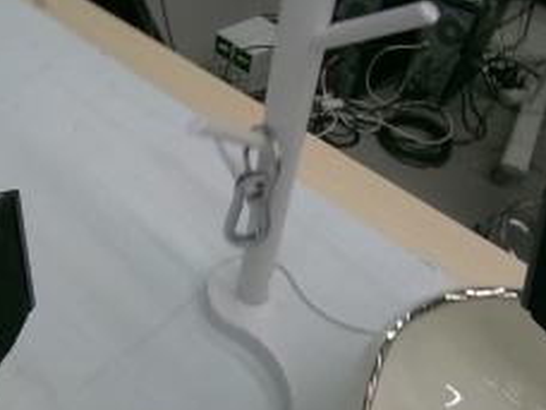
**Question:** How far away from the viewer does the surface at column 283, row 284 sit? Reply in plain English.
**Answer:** 33.5 centimeters or so.

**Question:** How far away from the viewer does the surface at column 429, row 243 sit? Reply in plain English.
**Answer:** 41.4 centimeters or so.

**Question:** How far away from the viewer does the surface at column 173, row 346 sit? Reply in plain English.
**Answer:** 30.2 centimeters or so.

